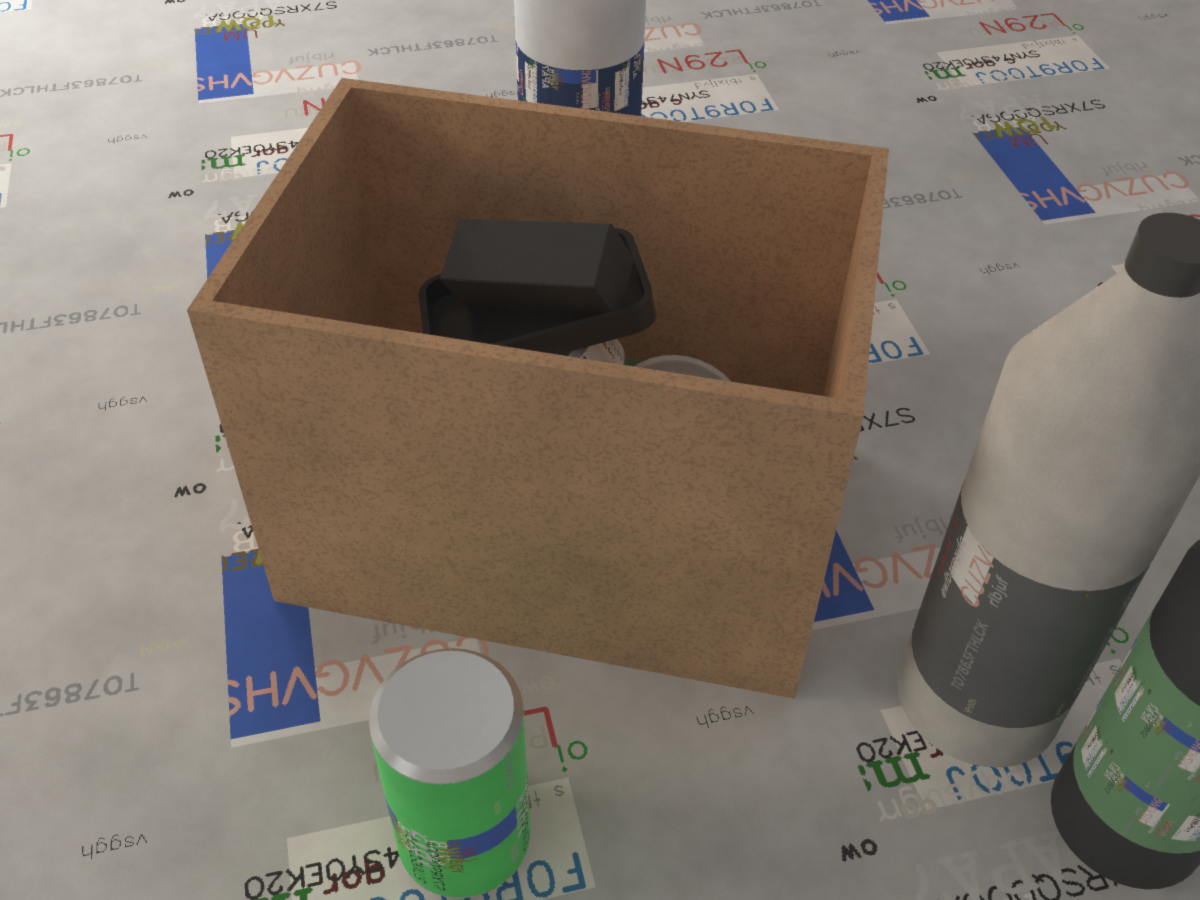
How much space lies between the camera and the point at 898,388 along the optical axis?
0.845 metres

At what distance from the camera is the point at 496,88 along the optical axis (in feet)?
3.585

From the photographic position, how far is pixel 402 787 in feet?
1.726

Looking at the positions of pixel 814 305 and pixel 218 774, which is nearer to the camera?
pixel 218 774

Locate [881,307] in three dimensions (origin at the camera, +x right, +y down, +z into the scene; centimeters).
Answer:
(20.3, -10.3, 90.1)

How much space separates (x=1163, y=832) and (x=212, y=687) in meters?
0.482

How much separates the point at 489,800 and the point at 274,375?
0.215 m

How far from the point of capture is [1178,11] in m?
1.204

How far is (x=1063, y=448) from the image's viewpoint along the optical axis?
1.604 ft

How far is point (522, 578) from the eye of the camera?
651 millimetres

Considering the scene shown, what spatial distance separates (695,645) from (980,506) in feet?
0.595

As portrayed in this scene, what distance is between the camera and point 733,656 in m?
0.662

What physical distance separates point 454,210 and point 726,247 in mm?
160

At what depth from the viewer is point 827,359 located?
75.3cm

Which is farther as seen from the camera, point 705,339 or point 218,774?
point 705,339

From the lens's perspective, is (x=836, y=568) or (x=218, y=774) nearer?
(x=218, y=774)

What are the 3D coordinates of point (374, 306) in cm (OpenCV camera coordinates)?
(-14.1, -9.0, 78.2)
